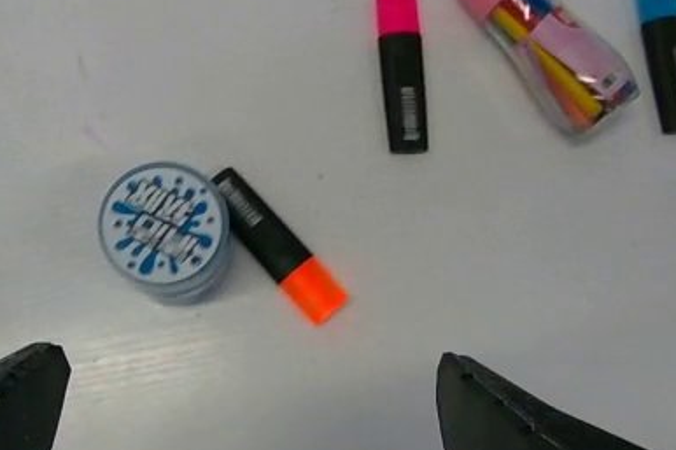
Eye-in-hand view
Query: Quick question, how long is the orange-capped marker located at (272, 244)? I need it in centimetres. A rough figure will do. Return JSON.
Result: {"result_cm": 10}
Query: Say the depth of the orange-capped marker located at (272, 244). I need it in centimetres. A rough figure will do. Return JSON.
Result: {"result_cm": 39}
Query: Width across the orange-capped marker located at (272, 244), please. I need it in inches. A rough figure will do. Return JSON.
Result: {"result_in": 1}
